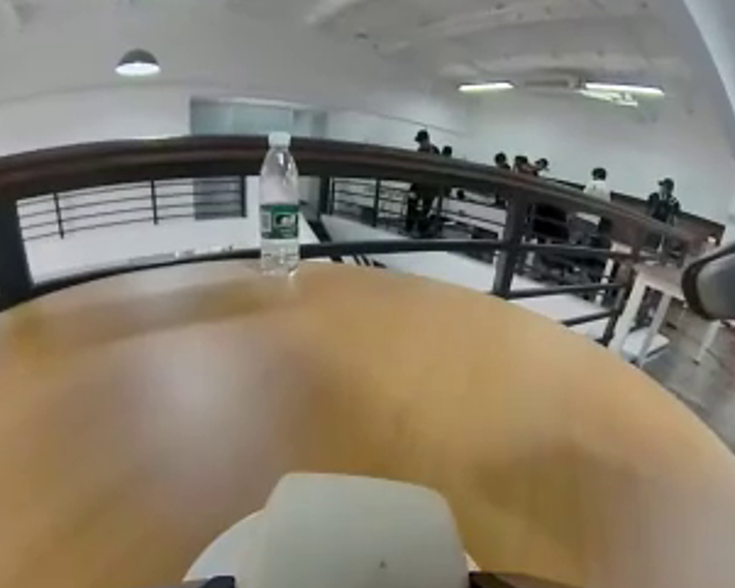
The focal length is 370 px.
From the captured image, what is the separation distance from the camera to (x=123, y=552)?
0.139m

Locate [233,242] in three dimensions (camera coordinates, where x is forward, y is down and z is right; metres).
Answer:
(5.642, -0.847, -2.052)

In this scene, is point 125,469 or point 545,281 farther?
point 545,281

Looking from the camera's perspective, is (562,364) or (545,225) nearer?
(562,364)

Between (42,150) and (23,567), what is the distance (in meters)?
0.661

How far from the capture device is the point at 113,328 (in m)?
0.400

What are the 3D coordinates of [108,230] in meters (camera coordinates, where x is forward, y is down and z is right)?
(5.016, -1.147, -3.850)

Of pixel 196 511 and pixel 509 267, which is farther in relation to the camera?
pixel 509 267

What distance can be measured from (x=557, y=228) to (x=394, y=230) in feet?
8.502

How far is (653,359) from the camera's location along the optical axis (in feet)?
8.228

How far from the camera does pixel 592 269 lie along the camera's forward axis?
3595 millimetres

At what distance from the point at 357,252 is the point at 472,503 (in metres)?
0.767

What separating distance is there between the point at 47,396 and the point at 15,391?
0.150 ft

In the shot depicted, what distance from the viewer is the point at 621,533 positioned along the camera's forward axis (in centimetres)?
18.3

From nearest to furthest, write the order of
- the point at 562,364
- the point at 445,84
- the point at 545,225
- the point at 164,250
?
the point at 562,364 → the point at 545,225 → the point at 164,250 → the point at 445,84

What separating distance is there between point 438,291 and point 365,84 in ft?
22.278

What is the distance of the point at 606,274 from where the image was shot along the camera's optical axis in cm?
351.5

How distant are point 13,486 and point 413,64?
778.5 centimetres

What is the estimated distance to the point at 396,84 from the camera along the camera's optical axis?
6.638 m

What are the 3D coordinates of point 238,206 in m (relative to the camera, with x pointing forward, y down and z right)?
(6.179, -1.542, -2.145)

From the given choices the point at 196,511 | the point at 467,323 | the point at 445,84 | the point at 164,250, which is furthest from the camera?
the point at 445,84

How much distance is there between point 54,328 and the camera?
15.52 inches

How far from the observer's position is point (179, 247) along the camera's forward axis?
5.252m
